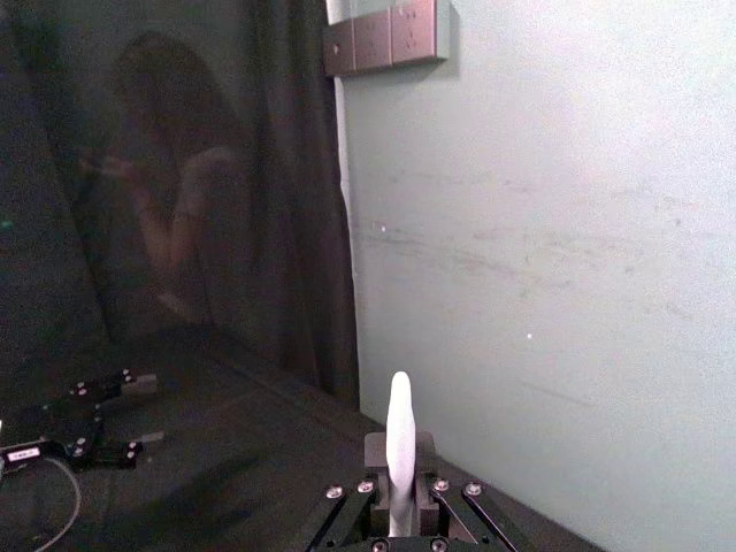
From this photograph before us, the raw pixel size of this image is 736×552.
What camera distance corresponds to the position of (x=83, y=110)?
73.4 centimetres

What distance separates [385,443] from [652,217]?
585 millimetres

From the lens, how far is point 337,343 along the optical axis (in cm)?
102.5

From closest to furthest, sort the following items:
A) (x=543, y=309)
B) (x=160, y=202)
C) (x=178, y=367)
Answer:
(x=543, y=309) < (x=178, y=367) < (x=160, y=202)

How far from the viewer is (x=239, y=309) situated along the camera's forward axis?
97.2cm

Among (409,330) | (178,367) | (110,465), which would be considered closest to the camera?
(110,465)

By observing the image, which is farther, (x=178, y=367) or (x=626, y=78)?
(x=178, y=367)

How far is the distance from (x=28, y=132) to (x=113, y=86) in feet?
0.49

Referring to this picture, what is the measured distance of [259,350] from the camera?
1011 mm

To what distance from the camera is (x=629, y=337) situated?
640mm

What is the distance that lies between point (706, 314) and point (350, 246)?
0.65m

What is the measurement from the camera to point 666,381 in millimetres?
620

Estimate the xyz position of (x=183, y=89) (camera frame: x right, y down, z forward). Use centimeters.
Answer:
(-32.9, -33.6, 80.5)

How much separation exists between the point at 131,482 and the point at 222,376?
23.9cm

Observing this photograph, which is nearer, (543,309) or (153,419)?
(153,419)

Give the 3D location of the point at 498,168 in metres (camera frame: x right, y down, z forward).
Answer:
(0.209, -0.172, 0.719)

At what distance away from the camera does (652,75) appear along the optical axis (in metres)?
0.55

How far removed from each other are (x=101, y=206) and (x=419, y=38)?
61.1 centimetres

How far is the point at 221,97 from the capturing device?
2.747ft

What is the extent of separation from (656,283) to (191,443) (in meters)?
0.64

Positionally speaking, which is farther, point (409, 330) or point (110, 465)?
point (409, 330)

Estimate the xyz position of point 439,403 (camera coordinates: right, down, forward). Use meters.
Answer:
(0.149, 0.260, 0.931)

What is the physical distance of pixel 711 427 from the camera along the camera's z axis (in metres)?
0.60
